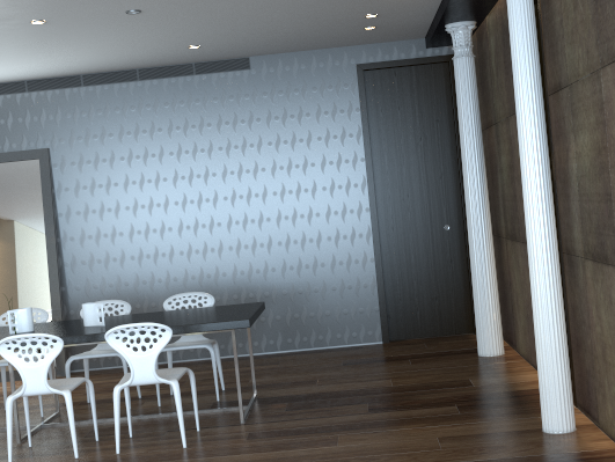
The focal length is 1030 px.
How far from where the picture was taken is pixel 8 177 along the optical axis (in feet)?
34.1

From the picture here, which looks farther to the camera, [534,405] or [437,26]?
[437,26]

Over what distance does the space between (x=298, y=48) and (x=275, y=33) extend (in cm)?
102

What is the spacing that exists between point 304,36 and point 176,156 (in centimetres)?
192

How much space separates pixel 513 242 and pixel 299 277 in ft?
8.40

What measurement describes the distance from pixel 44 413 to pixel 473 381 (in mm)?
3420

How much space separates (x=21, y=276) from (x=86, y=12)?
12.5 feet

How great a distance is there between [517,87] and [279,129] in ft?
15.1

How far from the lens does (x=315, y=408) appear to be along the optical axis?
7406 millimetres

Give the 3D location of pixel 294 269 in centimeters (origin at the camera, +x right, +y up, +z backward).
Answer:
(-13, -39, -1035)

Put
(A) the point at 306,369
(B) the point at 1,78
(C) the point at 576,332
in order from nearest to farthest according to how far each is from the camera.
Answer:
(C) the point at 576,332, (A) the point at 306,369, (B) the point at 1,78

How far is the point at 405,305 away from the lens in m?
10.4

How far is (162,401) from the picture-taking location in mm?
8305

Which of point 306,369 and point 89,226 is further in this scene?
point 89,226

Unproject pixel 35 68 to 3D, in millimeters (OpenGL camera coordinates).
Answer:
(-2575, 1534, -9744)

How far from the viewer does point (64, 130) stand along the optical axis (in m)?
10.4

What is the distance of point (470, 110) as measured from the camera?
885 cm

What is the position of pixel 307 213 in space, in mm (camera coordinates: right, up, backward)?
(0, 174, -10327)

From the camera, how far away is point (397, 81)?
10336 mm

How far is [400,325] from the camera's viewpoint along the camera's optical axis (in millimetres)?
10413

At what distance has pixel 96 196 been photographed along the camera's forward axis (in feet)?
34.2

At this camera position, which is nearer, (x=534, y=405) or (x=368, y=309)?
(x=534, y=405)

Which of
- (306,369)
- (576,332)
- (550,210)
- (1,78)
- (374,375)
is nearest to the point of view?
(550,210)
